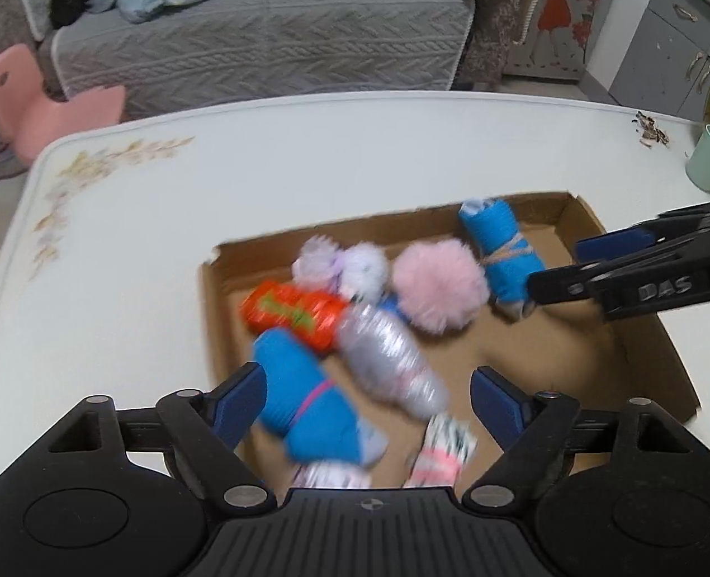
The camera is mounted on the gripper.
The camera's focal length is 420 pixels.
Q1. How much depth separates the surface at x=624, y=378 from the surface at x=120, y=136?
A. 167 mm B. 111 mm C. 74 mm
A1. B. 111 mm

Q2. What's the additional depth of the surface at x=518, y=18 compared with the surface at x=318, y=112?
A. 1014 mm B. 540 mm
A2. B. 540 mm

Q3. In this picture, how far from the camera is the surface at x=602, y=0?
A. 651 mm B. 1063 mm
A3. B. 1063 mm

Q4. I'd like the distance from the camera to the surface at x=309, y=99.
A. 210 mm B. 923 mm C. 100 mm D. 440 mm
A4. D. 440 mm

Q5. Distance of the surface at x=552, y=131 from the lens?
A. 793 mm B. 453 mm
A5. B. 453 mm

